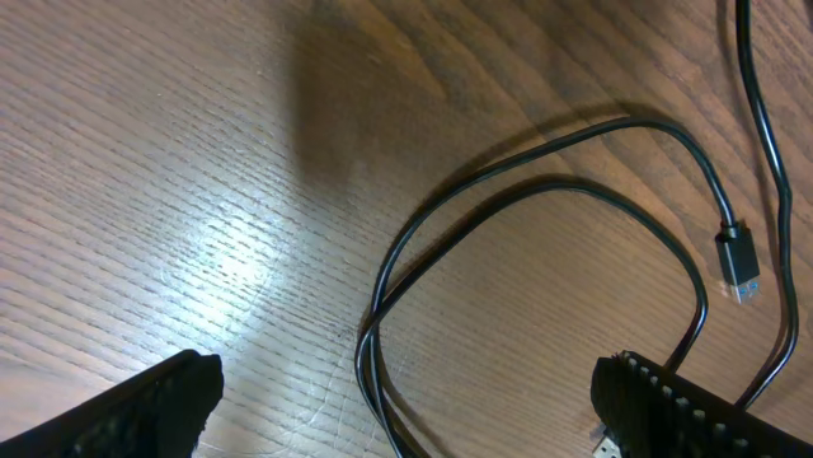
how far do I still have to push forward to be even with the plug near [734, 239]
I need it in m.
Approx. 0.108 m

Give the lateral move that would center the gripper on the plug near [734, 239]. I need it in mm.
Right by 161 mm

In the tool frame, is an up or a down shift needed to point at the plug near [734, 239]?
Down

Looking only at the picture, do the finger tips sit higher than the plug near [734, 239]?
No

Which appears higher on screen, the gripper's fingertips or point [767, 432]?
The gripper's fingertips

